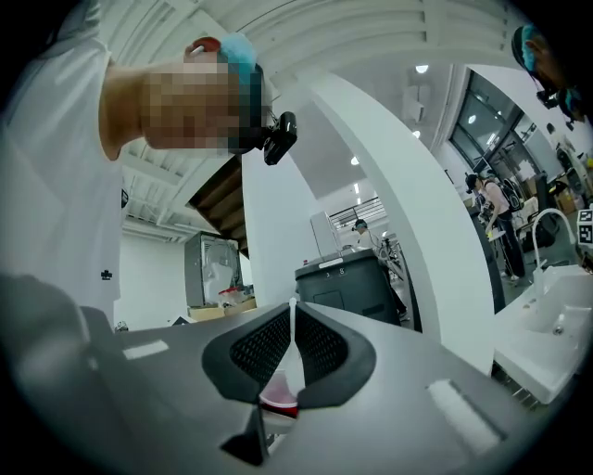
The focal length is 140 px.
closer to camera (pixel column 182, row 307 vs pixel column 393, row 198): pixel column 393, row 198
pixel column 299, row 252 vs pixel column 236, row 271 farther: pixel column 236, row 271
distance between pixel column 299, row 252 and pixel column 236, row 271: 89 centimetres
larger camera distance pixel column 195, row 291 or pixel column 413, row 145: pixel column 195, row 291
camera depth of pixel column 174, row 199: 167 centimetres
